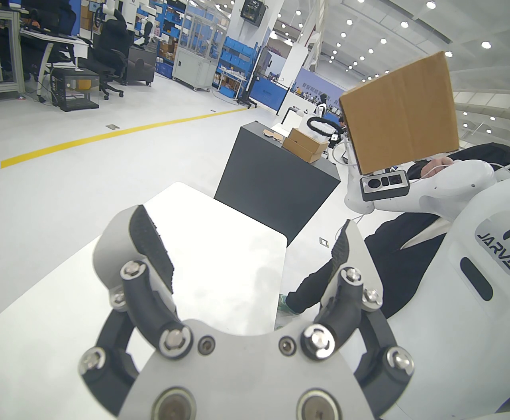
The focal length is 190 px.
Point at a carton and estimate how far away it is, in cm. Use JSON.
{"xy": [400, 113], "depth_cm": 15.0}
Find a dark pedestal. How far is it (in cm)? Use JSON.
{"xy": [274, 179], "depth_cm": 129.2}
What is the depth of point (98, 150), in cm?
182.8
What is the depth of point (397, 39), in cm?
456.0
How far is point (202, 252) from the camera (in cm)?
66.2
